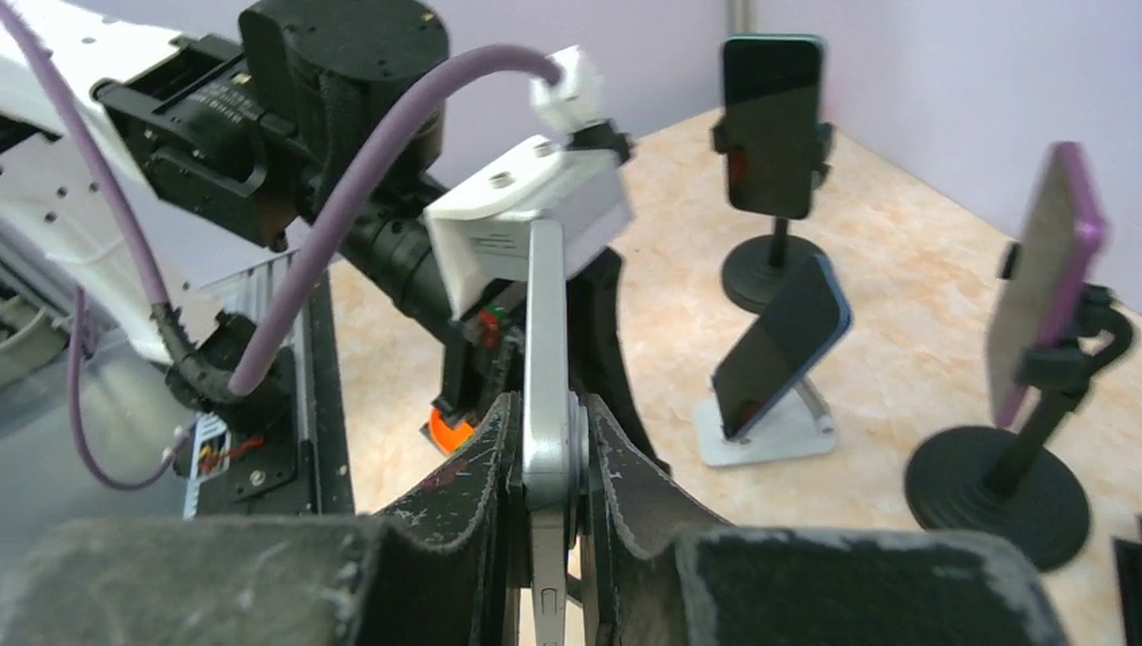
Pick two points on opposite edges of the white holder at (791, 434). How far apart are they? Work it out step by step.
Physical size: about 10.8 cm
Edges: (697, 439), (828, 413)
Size in the image = sqrt((828 - 697)^2 + (439 - 413)^2) = 134 px
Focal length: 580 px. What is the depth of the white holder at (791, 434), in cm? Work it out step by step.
Depth = focal length * physical size / size in the image = 580 * 10.8 / 134 = 46.7 cm
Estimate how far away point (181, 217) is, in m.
0.77
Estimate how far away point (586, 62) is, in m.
0.17
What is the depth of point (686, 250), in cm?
67.7
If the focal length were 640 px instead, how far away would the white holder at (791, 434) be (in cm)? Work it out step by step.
Depth = focal length * physical size / size in the image = 640 * 10.8 / 134 = 51.6 cm
